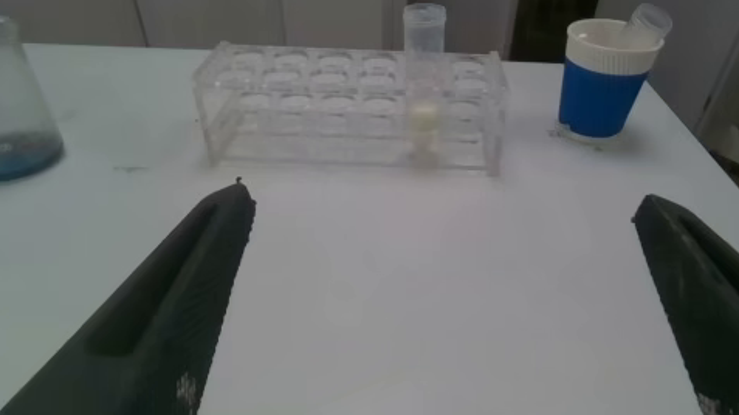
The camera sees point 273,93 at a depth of 40.2 centimeters.
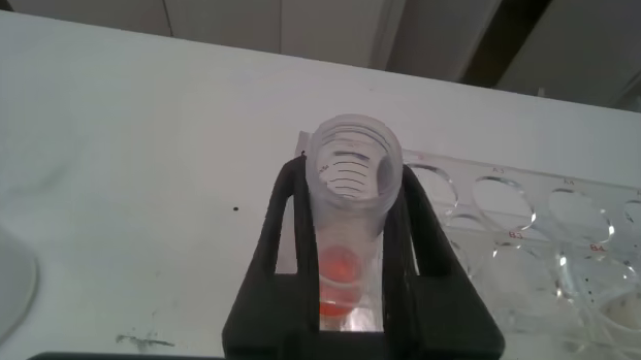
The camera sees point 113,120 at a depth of 24.2 centimeters.
